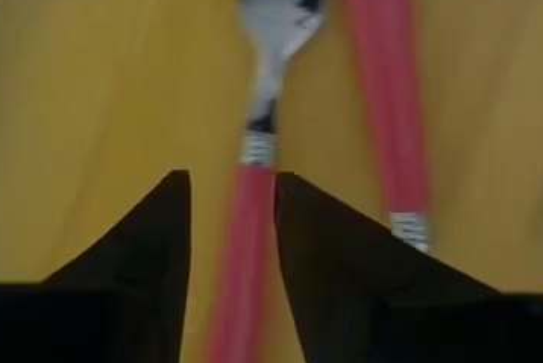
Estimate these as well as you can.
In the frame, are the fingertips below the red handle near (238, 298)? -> no
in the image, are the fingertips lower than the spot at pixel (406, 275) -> no
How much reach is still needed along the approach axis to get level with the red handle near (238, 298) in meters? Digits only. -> 0.026
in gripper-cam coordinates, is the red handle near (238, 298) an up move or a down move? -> down
